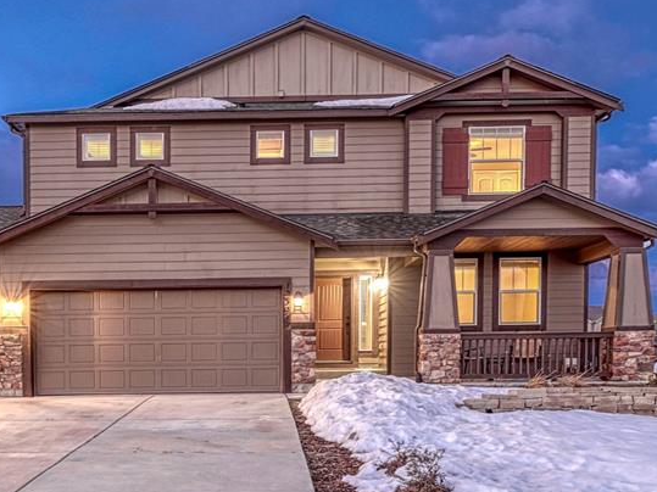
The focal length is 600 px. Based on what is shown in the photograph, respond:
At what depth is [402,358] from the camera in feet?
46.9

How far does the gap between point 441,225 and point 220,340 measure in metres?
5.11

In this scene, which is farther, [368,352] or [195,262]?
[368,352]

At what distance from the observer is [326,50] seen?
15721 mm

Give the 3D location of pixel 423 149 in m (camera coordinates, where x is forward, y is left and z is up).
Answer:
(14.55, -2.25, 2.35)

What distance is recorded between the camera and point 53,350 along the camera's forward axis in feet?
40.4

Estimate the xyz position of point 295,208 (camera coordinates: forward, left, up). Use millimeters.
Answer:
(14536, 812, 919)

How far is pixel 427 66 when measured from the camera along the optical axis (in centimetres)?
1556

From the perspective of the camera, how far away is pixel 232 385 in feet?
41.0

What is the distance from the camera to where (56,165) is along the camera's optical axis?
1417 cm

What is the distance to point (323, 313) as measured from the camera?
52.0 feet

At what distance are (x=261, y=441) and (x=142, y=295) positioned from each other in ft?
17.9

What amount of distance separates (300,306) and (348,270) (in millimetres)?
3271

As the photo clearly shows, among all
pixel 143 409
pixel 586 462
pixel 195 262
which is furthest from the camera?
pixel 195 262

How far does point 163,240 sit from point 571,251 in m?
9.28

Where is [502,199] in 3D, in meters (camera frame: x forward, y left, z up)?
(13.71, -3.83, 1.08)

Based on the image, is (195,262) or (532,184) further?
(532,184)

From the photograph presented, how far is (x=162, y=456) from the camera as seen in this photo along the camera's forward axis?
23.7 ft

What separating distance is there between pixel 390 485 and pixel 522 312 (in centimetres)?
947

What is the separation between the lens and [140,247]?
40.2ft

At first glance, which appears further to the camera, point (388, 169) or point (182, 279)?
point (388, 169)

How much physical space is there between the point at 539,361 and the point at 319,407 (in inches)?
214

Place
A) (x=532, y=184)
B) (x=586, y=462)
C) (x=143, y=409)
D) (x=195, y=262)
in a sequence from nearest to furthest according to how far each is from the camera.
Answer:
(x=586, y=462) < (x=143, y=409) < (x=195, y=262) < (x=532, y=184)
